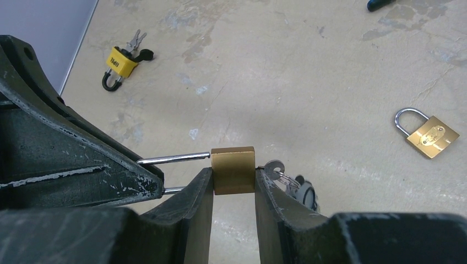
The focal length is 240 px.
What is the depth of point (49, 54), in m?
0.510
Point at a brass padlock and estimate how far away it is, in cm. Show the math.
Location: (433, 137)
Edges: (412, 145), (433, 116)
Size in pixels = √((433 − 412)² + (145 − 116)²) = 36 px
Real size ≈ 3.7 cm
Distance = focal length × real size / size in pixels = 240 × 3.7 / 36 = 24.7 cm
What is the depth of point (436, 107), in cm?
26.3
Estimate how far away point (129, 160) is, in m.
0.138
